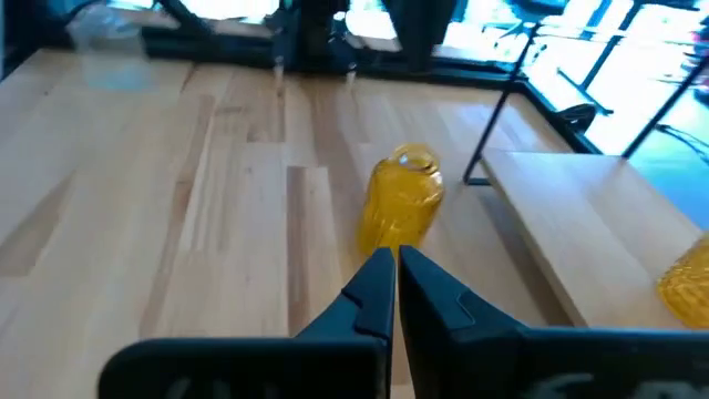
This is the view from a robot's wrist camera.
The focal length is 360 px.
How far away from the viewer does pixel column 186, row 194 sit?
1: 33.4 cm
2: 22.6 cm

1

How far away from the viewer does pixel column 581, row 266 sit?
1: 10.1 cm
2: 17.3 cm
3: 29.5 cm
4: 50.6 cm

3

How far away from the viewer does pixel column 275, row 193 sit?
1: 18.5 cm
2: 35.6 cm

2

